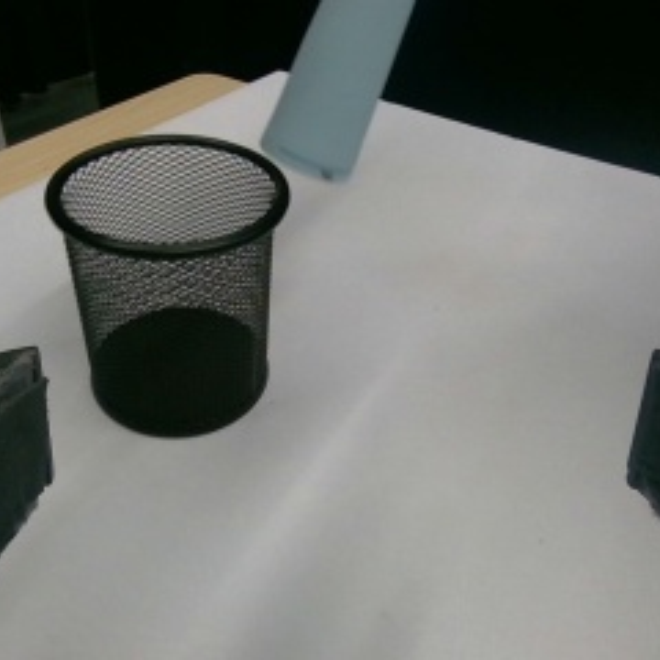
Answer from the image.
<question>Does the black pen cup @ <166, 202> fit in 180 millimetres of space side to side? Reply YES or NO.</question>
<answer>YES</answer>
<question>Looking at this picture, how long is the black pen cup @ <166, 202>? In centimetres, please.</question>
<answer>12.8 centimetres</answer>
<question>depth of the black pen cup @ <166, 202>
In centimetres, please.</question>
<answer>26.4 centimetres</answer>
